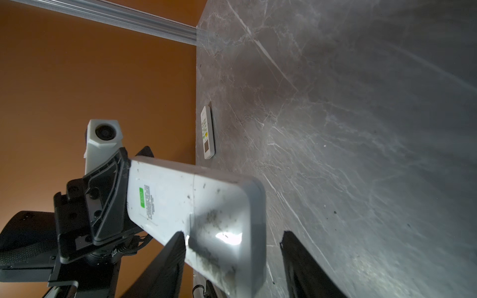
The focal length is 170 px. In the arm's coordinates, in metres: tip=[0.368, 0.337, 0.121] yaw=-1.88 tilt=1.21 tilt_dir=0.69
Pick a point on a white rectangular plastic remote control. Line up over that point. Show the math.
White rectangular plastic remote control: at (180, 201)
Going straight down, the gripper lands at: (230, 239)
Error right in the picture ≈ -0.014 m
Error up in the picture ≈ 0.019 m
Picture right, in the arm's axes = (cos(yaw), sin(yaw)) = (cos(-1.88), sin(-1.88)) = (-0.304, -0.953)
Picture up, in the arm's axes = (-sin(yaw), cos(yaw)) = (0.953, -0.304)
Move = error right × picture right + error up × picture up = -0.014 × (-0.304, -0.953) + 0.019 × (0.953, -0.304) = (0.022, 0.008) m
Target = tip + move = (0.368, 0.337) + (0.022, 0.008) = (0.390, 0.345) m
Length of the move = √(0.022² + 0.008²) = 0.023 m
Lined up to begin with (within 0.02 m)? 0.023 ≥ 0.02, so no
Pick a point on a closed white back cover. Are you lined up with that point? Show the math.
Closed white back cover: at (226, 206)
Going straight down, the gripper lands at: (230, 239)
Error right in the picture ≈ 0.019 m, after correcting for the viewing angle (in raw pixels, the point is left of the landing spot)
Error up in the picture ≈ 0.023 m
Picture right, in the arm's axes = (cos(yaw), sin(yaw)) = (cos(-1.88), sin(-1.88)) = (-0.304, -0.953)
Picture up, in the arm's axes = (-sin(yaw), cos(yaw)) = (0.953, -0.304)
Move = error right × picture right + error up × picture up = 0.019 × (-0.304, -0.953) + 0.023 × (0.953, -0.304) = (0.016, -0.025) m
Target = tip + move = (0.368, 0.337) + (0.016, -0.025) = (0.384, 0.312) m
Length of the move = √(0.016² + (-0.025)²) = 0.030 m
Lined up (within 0.02 m)? 0.030 ≥ 0.02, so no
